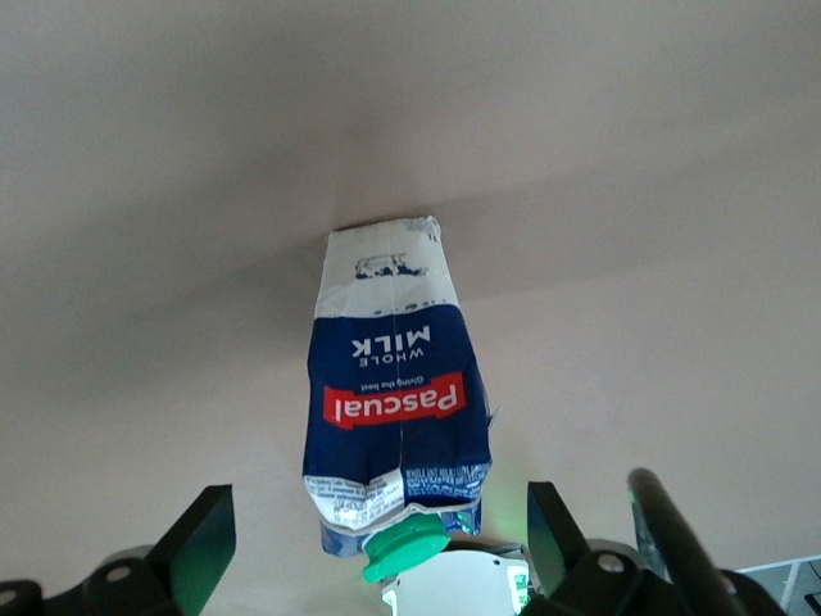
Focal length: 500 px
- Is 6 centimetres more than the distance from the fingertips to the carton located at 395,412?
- Yes
